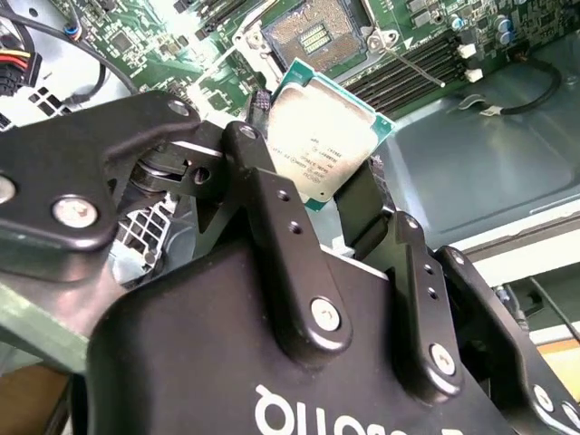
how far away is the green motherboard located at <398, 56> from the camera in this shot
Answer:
24.5 cm
